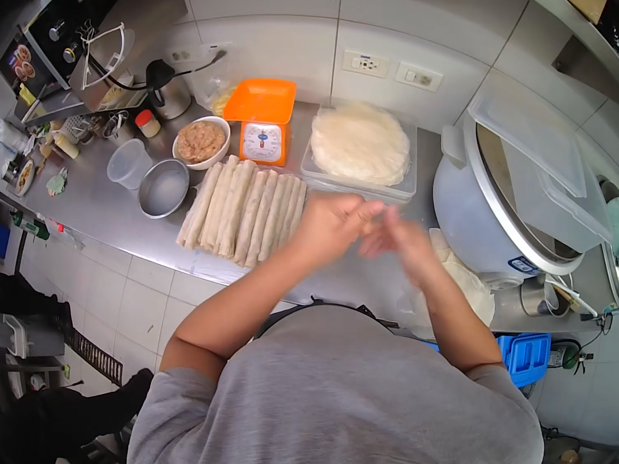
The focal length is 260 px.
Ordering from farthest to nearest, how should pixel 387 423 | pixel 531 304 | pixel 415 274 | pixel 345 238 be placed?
pixel 531 304 → pixel 415 274 → pixel 345 238 → pixel 387 423

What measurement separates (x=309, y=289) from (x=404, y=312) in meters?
0.280

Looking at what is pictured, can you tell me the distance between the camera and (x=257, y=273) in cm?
30.9

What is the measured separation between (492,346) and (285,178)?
0.545 metres

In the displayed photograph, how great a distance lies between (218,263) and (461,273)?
1.952 ft

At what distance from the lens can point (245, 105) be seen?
547 mm

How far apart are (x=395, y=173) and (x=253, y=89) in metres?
0.421

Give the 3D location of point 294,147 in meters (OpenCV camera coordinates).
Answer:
(-0.044, -0.237, 0.688)

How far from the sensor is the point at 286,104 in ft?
1.746

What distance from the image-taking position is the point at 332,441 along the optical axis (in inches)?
5.69

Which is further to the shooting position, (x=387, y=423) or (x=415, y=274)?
(x=415, y=274)

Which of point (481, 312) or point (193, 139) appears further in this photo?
point (193, 139)

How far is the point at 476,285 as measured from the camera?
1.660 feet

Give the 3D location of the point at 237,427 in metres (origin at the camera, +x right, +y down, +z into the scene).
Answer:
(-0.057, 0.150, 0.147)

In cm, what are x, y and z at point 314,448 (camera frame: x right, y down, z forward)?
(0.2, 16.0, 13.7)

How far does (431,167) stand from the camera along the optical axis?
0.612 metres

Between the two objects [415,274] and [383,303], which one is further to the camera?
[383,303]

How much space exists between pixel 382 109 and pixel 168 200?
67.5 centimetres

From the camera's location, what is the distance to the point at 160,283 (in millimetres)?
1435

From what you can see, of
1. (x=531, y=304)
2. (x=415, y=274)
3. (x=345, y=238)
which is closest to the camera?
(x=345, y=238)

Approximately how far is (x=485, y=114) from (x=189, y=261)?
708mm

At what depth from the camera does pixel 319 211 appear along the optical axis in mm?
267

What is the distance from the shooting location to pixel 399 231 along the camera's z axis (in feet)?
1.026
